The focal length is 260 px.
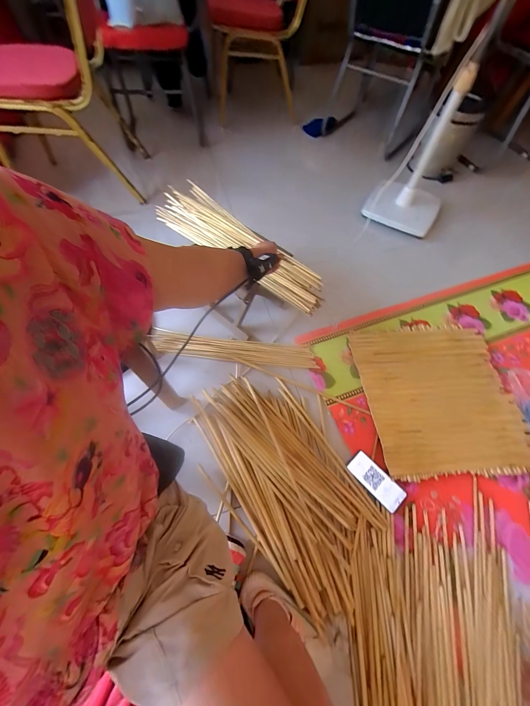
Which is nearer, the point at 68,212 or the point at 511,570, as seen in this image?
the point at 68,212

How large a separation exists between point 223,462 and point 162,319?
1.732 ft

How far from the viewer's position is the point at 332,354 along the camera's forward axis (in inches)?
37.01

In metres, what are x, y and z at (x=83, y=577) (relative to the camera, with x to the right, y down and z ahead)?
(-0.163, 0.202, 0.236)

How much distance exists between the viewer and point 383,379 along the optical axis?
894 millimetres

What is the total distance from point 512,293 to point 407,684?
1320 millimetres

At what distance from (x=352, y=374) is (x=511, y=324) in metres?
0.712

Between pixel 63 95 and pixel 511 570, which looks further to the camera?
pixel 63 95

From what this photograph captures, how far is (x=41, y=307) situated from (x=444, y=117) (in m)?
1.497

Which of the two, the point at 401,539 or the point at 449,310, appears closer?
the point at 401,539

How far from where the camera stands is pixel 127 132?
1.299m

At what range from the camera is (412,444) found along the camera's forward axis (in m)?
0.779

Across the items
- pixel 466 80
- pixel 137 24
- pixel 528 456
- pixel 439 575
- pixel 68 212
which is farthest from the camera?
pixel 137 24

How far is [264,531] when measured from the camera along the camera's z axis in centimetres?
67.6

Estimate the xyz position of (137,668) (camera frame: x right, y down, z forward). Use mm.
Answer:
(-144, 357, 297)

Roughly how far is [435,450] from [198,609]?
2.406ft

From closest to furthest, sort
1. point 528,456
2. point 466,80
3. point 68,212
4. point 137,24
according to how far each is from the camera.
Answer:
point 68,212 → point 528,456 → point 466,80 → point 137,24

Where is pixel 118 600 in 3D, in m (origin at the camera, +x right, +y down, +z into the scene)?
(-0.164, 0.278, 0.295)

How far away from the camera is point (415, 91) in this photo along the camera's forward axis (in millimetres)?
1546

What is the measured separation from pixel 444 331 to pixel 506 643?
2.773 ft

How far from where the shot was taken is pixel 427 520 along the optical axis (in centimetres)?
71.3

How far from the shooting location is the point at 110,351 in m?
0.247

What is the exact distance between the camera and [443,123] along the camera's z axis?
1.055 metres
